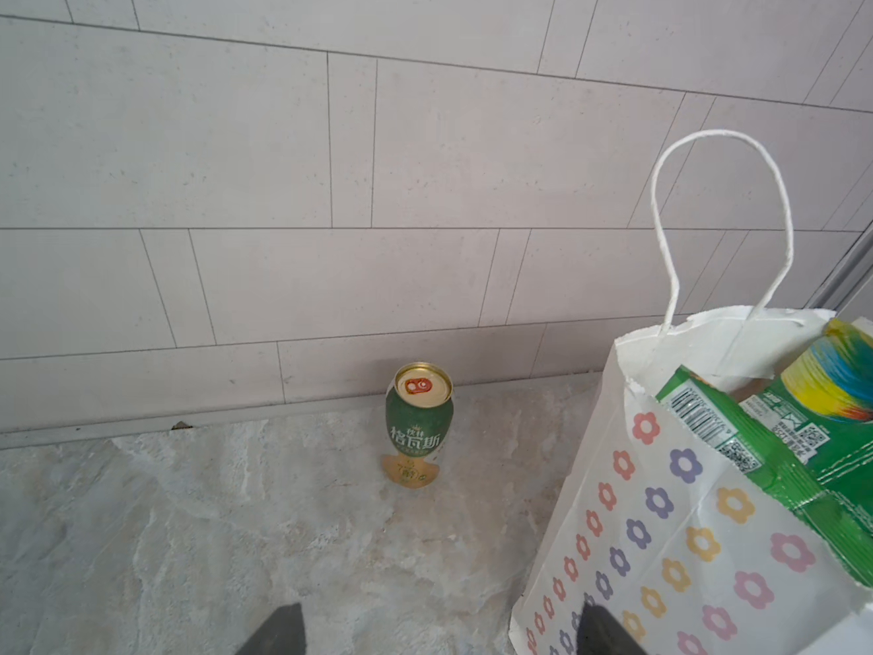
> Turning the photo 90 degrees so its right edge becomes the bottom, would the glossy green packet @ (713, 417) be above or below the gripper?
below
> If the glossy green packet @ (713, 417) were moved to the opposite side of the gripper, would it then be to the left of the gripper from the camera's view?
yes
